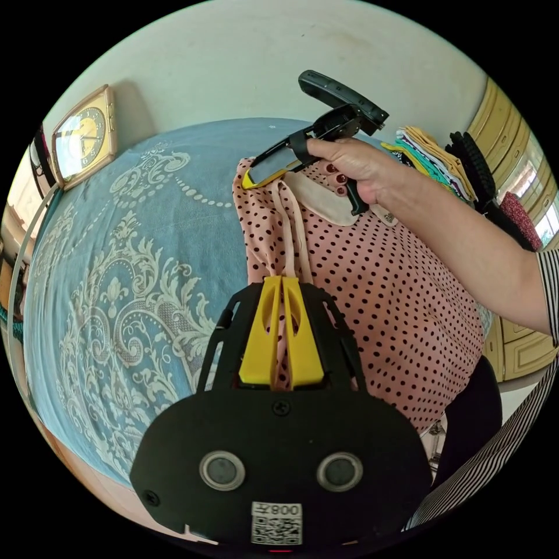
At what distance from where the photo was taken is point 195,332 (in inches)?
8.58

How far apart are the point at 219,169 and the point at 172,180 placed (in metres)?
0.14

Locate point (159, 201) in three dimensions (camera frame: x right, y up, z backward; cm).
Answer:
(-30.1, 20.4, -30.4)

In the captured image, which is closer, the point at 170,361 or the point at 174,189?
the point at 170,361

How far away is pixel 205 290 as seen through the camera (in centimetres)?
24.5

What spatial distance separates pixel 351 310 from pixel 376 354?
0.269ft

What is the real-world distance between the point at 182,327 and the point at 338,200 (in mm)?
415

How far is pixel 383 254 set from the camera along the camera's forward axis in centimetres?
28.9

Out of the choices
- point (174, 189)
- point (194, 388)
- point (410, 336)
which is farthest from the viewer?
point (174, 189)

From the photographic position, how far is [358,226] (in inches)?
12.83

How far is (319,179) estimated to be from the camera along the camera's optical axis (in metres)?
0.38

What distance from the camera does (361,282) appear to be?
0.27 m

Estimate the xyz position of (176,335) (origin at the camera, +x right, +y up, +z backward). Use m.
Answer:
(-0.159, -0.076, -0.210)

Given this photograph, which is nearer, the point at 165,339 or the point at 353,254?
the point at 165,339

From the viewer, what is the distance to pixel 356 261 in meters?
0.28

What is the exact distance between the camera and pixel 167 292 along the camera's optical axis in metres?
0.23

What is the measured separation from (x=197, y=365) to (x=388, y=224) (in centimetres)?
49.9

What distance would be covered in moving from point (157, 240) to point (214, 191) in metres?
0.17

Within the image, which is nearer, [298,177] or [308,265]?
[308,265]

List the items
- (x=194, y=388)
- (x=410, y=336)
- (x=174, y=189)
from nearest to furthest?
(x=194, y=388) → (x=410, y=336) → (x=174, y=189)

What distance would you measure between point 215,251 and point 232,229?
55 millimetres

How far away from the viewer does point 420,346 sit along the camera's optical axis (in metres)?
0.23

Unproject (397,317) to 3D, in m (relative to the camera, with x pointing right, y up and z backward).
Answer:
(0.209, -0.058, -0.247)
